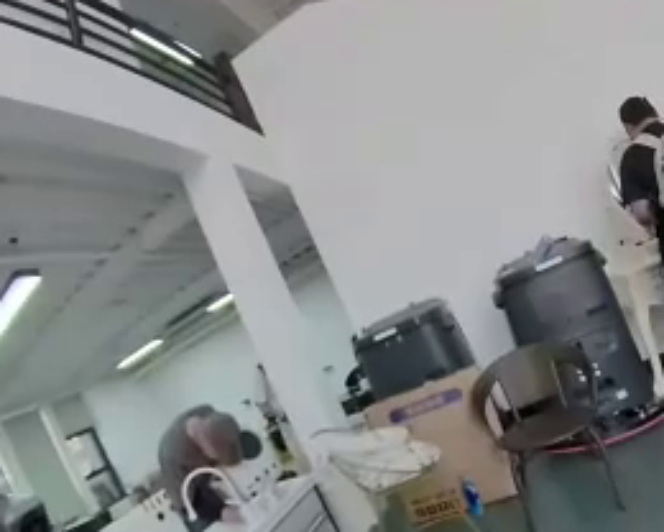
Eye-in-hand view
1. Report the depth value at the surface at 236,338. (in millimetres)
5551 mm
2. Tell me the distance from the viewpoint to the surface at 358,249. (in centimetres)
269.3 cm
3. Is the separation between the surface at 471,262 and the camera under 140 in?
yes
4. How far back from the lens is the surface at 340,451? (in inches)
49.5 in
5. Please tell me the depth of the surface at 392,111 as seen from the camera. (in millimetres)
2642 mm
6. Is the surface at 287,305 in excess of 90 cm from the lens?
yes
